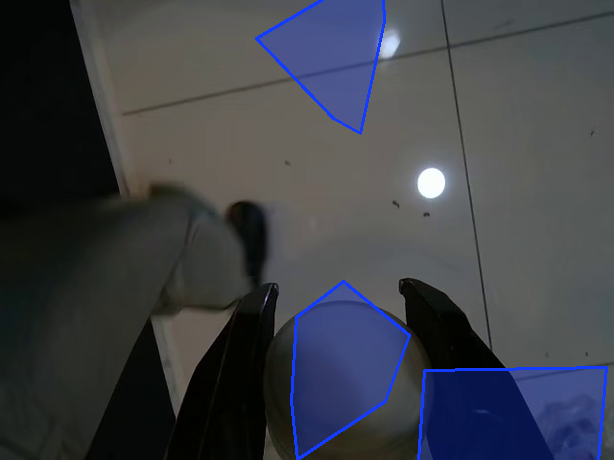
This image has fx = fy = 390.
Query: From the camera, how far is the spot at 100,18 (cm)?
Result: 61
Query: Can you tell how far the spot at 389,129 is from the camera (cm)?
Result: 64
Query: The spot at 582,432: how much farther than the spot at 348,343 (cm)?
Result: 59
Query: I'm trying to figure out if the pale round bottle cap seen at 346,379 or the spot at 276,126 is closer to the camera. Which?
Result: pale round bottle cap seen at 346,379
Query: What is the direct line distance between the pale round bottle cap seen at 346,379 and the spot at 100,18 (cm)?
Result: 73
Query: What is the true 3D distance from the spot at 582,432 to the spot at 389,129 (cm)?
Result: 63
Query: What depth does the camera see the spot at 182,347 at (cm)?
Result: 67
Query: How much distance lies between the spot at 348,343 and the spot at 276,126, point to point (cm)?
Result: 59
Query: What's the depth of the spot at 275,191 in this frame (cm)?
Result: 65
